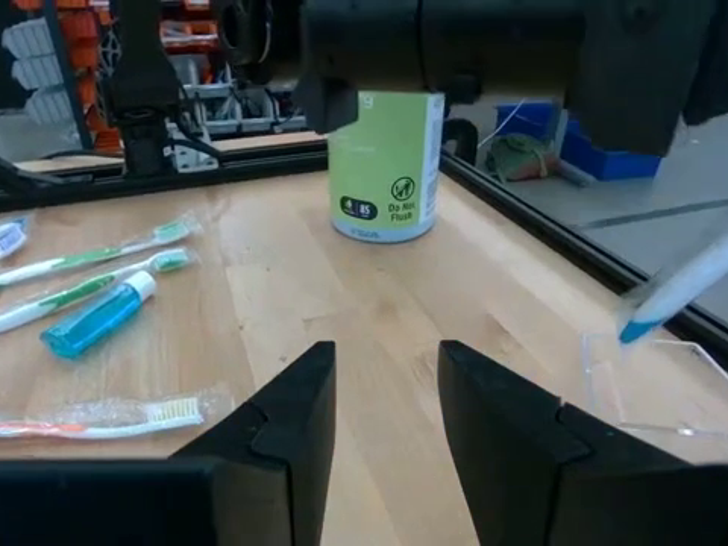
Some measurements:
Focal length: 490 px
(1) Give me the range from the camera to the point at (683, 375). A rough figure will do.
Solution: Approximately 33 centimeters.
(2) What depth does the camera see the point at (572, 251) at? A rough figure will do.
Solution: Approximately 46 centimeters.
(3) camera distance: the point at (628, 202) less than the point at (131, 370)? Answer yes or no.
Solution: No.
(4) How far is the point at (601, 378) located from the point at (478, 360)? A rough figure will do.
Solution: Approximately 27 centimeters.
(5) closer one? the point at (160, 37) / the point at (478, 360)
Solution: The point at (478, 360).
